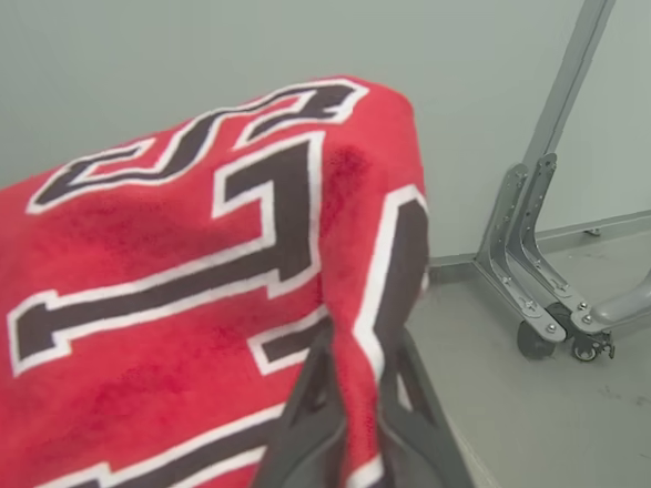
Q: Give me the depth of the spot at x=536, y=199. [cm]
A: 87.9 cm
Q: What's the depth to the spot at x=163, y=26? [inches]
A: 22.4 in
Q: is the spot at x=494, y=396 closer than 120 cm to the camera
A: Yes
